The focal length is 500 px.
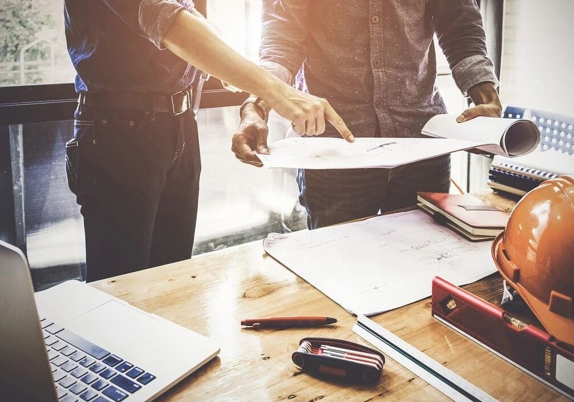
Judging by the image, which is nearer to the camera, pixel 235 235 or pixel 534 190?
pixel 534 190

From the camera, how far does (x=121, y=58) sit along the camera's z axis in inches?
57.7

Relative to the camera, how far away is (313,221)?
61.2 inches

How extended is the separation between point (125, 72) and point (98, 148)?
0.77ft

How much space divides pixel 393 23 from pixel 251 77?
56 centimetres

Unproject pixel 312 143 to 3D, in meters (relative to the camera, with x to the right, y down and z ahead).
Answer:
(0.06, -0.14, 1.21)

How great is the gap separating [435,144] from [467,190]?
234 centimetres

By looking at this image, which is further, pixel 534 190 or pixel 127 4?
pixel 127 4

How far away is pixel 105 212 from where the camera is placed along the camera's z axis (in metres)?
1.54

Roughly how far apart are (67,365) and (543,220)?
0.72m

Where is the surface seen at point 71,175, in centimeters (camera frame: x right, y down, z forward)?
(-65, -8, 154)

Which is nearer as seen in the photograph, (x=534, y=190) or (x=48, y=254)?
(x=534, y=190)

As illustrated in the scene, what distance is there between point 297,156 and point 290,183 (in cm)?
182

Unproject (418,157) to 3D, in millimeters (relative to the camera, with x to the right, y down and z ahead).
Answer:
(268, -88, 1015)

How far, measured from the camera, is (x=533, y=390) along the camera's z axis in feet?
2.10

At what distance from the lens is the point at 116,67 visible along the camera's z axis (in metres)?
1.47

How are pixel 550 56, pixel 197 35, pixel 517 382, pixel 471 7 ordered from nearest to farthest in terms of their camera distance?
pixel 517 382, pixel 197 35, pixel 471 7, pixel 550 56

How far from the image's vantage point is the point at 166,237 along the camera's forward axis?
1.78 meters

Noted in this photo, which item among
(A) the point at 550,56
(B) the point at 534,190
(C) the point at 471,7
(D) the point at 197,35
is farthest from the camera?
(A) the point at 550,56

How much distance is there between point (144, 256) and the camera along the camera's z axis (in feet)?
5.35

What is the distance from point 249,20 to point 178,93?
3.40 ft

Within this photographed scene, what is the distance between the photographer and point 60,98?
2.06m

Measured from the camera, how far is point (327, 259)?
1.01 meters
